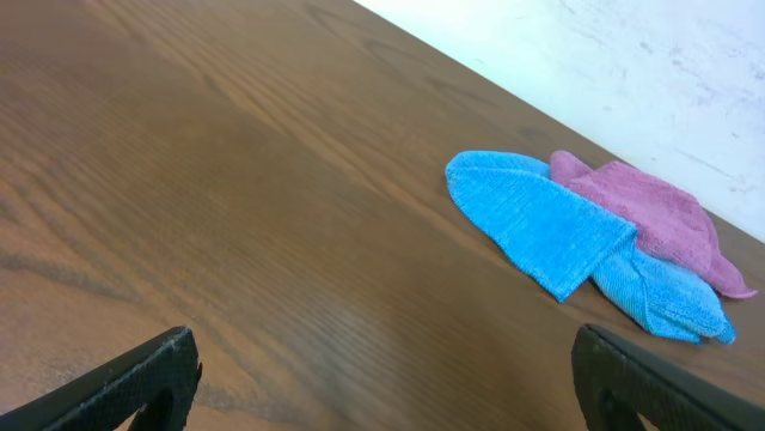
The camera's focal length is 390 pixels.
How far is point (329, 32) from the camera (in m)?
0.489
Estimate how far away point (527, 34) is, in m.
0.533
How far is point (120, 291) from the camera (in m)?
0.208
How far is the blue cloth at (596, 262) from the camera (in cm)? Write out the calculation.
True size ≈ 26.6 cm
Edges: (451, 162), (702, 336)
Apparent size = √((702 − 451)² + (336 − 162)²) = 305 px
Depth = focal length × true size / apparent size = 390 × 26.6 / 305 = 34.0 cm
